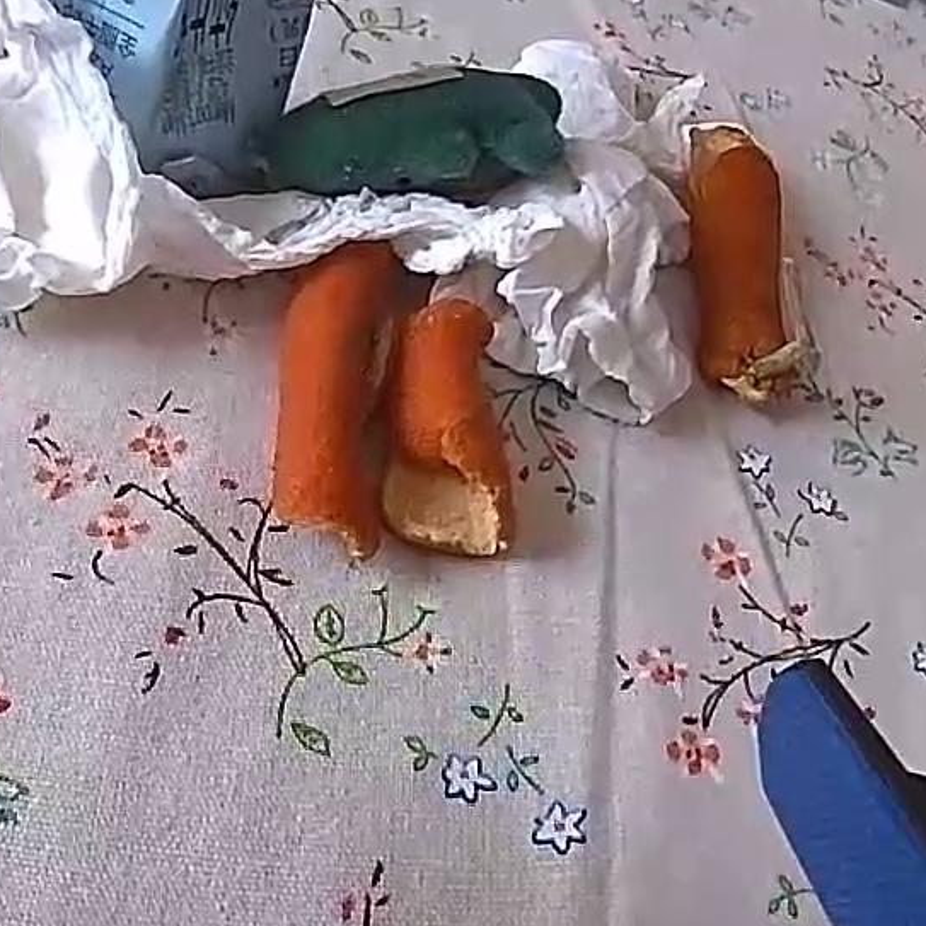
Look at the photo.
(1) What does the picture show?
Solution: Curled pieces of orange peel lie on a floral tablecloth near crumpled white tissue, a dark green object and a bluish printed package, with a blue gripper finger at the lower right.
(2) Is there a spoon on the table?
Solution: No, there is no spoon in view.
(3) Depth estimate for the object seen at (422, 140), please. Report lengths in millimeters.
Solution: 219 mm.
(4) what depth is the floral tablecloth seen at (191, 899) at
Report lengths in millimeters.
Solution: 144 mm.
